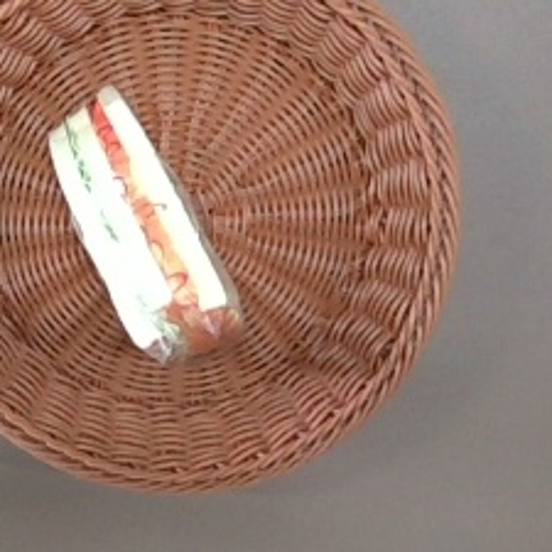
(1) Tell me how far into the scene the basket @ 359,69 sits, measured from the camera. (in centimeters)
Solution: 49.0
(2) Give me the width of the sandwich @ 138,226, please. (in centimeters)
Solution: 5.3
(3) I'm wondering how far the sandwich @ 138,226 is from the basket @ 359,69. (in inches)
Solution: 5.8
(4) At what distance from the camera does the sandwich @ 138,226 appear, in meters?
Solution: 0.452
